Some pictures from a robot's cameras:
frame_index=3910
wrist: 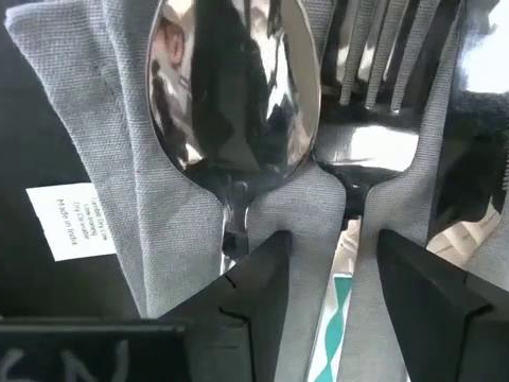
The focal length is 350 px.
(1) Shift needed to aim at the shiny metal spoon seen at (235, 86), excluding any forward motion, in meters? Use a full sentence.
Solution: The planar move that aligns the end effector with the shiny metal spoon seen at (235, 86) is 0.029 m left and 0.049 m up.
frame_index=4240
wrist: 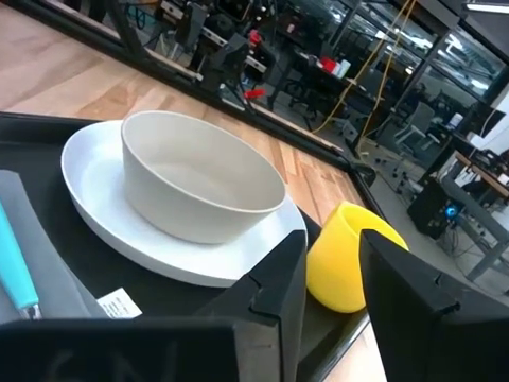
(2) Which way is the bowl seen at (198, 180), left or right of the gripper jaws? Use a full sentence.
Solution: In the photo, the bowl seen at (198, 180) is found to the left of the gripper.
